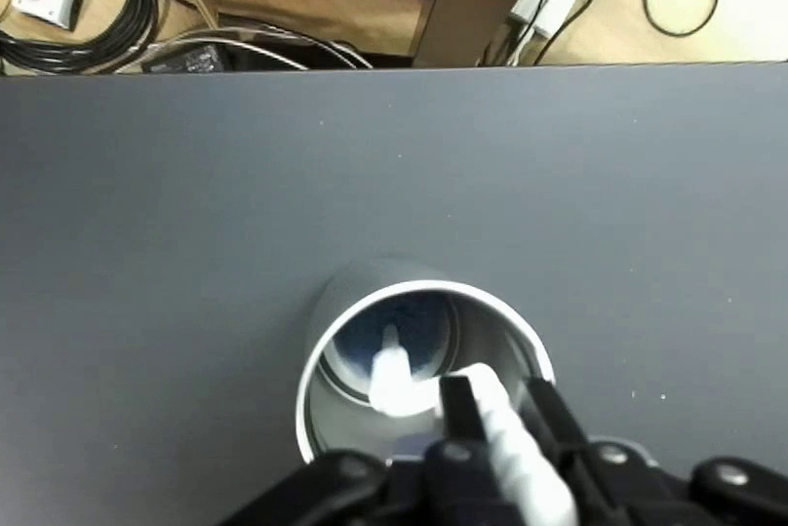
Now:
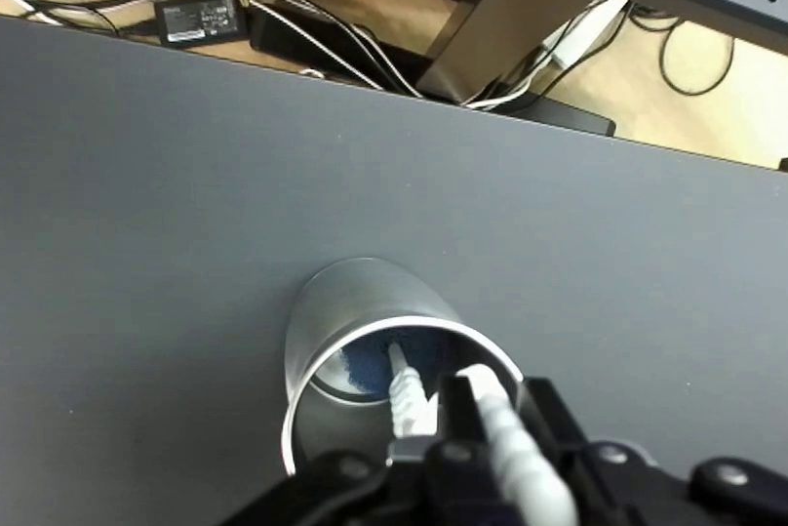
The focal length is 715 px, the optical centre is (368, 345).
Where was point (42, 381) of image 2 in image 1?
[84, 419]
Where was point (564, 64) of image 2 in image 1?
[548, 34]
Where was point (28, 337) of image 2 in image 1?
[63, 378]
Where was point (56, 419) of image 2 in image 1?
[104, 454]
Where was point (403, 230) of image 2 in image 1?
[403, 202]
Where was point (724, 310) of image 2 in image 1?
[749, 216]
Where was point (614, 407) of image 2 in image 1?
[656, 338]
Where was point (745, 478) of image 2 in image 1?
on the gripper
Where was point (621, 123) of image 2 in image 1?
hidden
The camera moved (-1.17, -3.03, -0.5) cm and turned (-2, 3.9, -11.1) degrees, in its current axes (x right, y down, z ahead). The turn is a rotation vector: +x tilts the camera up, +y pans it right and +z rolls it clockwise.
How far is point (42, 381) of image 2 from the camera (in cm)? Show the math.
Match in image 1: (84, 419)
Lens distortion: small
Without the rotation = (84, 419) rotated by (2, -3.9, 11.1) degrees = (20, 333)
Shift in y = 333 - 381 = -48 px
Pixels from centre = 333 - 345 = -12 px
Depth = (focal length * move down - pixels from centre * move ahead) / shift = (715 * (-3.03) - (-12) * (-0.5)) / (-48) = (-2166.45 - 6) / (-48) = -2172.45 / (-48) = 45.3 cm
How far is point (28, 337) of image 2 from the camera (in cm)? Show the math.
Match in image 1: (63, 378)
Lens distortion: small
Without the rotation = (63, 378) rotated by (2, -3.9, 11.1) degrees = (6, 288)
Shift in y = 288 - 337 = -49 px
Pixels from centre = 288 - 345 = -57 px
Depth = (focal length * move down - pixels from centre * move ahead) / shift = (715 * (-3.03) - (-57) * (-0.5)) / (-49) = (-2166.45 - 28.5) / (-49) = -2194.95 / (-49) = 44.8 cm
